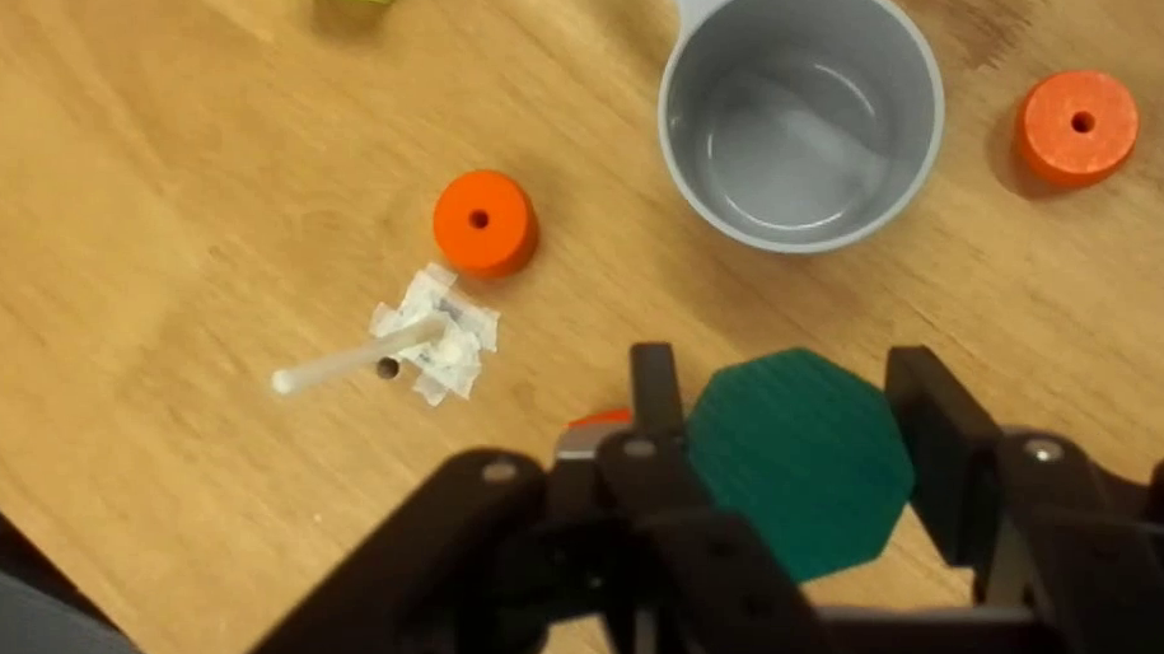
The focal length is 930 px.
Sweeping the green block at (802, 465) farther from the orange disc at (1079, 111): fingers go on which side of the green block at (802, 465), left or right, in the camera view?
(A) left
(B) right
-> B
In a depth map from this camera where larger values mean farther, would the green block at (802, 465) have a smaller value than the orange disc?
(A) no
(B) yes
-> B
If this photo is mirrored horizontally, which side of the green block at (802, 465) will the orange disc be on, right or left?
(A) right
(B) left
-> B
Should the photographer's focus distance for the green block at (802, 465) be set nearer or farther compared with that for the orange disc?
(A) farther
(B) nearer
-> B
